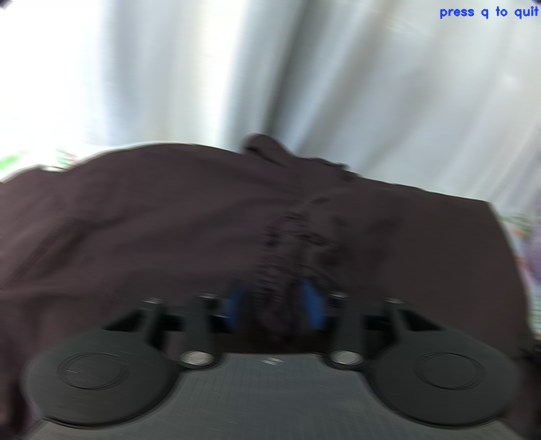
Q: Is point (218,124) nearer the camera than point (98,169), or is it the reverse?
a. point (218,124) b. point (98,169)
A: b
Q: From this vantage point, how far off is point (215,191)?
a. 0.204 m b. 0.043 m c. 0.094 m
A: a
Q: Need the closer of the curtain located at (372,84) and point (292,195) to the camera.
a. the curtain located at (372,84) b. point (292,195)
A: b
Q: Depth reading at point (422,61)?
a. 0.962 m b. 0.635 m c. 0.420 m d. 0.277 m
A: d
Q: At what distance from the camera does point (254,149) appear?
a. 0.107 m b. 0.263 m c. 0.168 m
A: b
